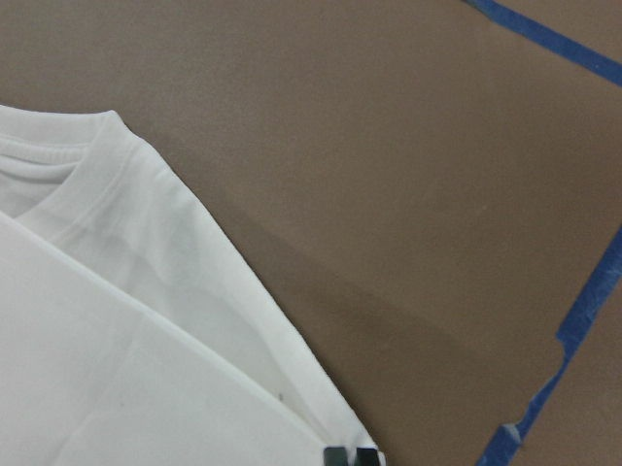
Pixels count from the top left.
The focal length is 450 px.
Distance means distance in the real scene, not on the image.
1. How long would a straight line from point (215,113) to point (400,52) be?
9.8 centimeters
2. Has point (400,52) got more than 30 centimeters of space between it and the camera? Answer yes or no.
no
3. From the camera, how far is point (606,377)?
18.2 centimeters
4. What's the camera's distance to point (352,172)?
21.4 centimeters
5. Is point (160,113) in front of point (207,399), as seen from the camera? Answer yes or no.
no
